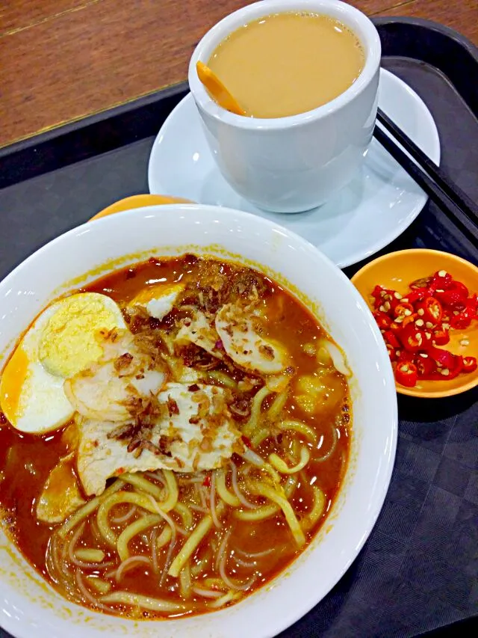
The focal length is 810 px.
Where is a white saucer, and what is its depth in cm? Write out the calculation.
Location: (329, 221)
Edge pixels: (148, 167), (421, 190)
Span in pixels = √((421 − 148)² + (190 − 167)²) = 274 px
Physical span ≈ 13.6 cm
Depth = focal length × physical span / span in pixels = 810 × 13.6 / 274 = 40.2 cm
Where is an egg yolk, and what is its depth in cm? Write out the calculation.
Location: (75, 335)
Edge pixels: (48, 372), (99, 299)
Span in pixels = √((99 − 48)² + (372 − 299)²) = 89 px
Physical span ≈ 3.8 cm
Depth = focal length × physical span / span in pixels = 810 × 3.8 / 89 = 34.6 cm
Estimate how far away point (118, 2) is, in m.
0.531
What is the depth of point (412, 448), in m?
0.367
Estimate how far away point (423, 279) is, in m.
0.394
